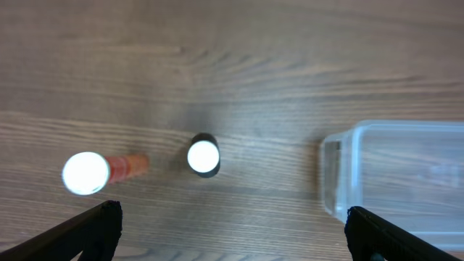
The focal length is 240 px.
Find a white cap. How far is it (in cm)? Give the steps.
Location: (85, 170)
Edges: (62, 173), (109, 173)
Span in pixels = 109 - 62 = 47 px
Actual span ~ 3.6 cm
Distance = focal length * actual span / span in pixels = 240 * 3.6 / 47 = 18.4 cm
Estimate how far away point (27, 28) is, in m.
0.328
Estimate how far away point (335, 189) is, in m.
0.285
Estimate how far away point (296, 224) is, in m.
0.331
